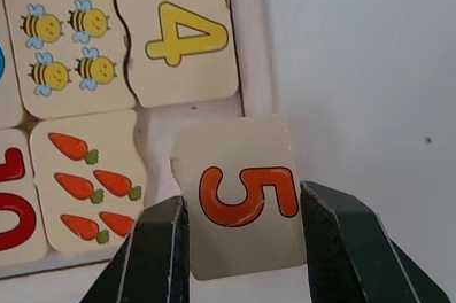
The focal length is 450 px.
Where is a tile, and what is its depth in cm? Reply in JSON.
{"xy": [171, 0], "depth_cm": 11.2}
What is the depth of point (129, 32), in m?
0.112
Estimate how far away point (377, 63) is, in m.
0.121
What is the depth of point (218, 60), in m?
0.115
